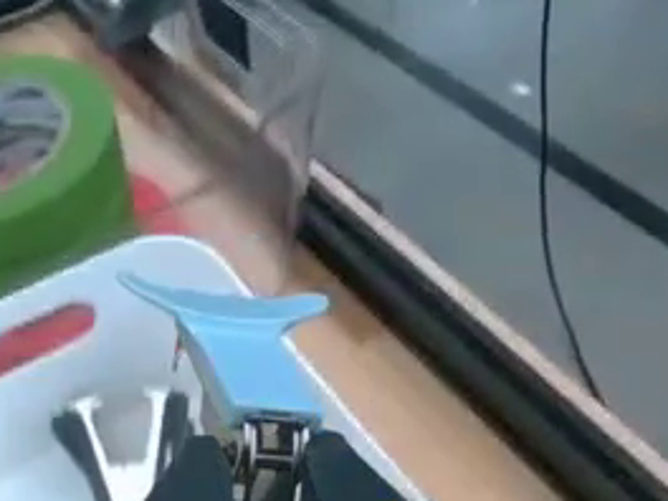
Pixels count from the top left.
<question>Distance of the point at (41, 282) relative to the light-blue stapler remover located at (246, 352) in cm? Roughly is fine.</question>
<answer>~16 cm</answer>
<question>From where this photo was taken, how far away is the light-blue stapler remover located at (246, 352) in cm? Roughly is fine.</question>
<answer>~13 cm</answer>
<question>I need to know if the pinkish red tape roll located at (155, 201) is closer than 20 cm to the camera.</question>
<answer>no</answer>
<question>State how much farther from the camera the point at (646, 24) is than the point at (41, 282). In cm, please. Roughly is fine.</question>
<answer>~191 cm</answer>
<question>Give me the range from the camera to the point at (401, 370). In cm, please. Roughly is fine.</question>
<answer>~34 cm</answer>
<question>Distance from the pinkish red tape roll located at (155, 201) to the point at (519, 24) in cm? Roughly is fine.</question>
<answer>~195 cm</answer>
